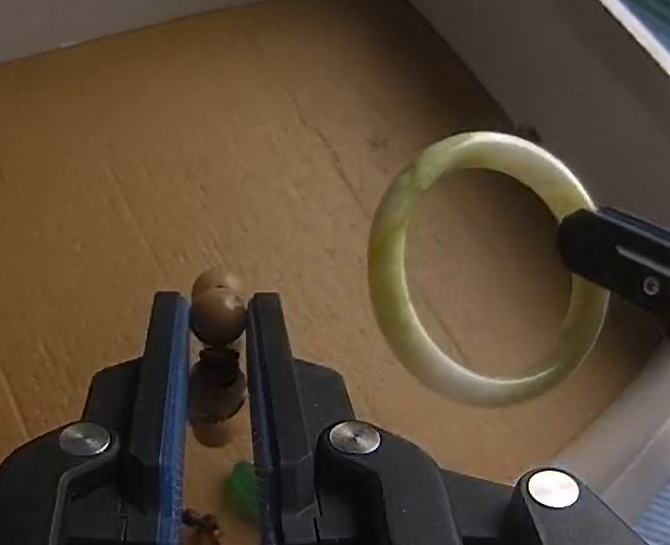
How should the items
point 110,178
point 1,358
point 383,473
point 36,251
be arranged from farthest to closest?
point 110,178 > point 36,251 > point 1,358 > point 383,473

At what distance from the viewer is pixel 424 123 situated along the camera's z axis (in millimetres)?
345

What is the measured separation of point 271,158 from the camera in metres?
0.302

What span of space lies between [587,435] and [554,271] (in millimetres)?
88

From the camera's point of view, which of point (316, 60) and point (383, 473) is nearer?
point (383, 473)

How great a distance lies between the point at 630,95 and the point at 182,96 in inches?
8.98

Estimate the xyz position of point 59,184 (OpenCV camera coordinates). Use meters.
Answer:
(-0.118, -0.036, 0.259)

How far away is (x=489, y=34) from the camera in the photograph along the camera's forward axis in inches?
13.99

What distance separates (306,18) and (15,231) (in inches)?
8.20

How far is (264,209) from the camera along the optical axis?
0.287m

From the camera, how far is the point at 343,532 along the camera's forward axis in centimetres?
7.2

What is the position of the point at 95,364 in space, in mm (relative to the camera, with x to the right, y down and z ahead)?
(-88, 37, 232)

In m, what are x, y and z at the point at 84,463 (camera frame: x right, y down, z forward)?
(-0.029, 0.024, 0.073)

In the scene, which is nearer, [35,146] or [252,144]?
[35,146]

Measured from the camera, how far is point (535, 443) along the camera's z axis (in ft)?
0.909

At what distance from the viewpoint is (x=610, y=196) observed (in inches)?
13.14

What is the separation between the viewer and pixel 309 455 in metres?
0.080

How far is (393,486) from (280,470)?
14mm

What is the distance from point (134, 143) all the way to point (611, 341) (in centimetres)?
25.9

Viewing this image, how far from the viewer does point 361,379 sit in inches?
10.45

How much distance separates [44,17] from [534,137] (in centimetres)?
27.3

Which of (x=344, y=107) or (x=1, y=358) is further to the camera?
(x=344, y=107)

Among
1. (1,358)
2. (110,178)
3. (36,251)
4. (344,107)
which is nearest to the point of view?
(1,358)
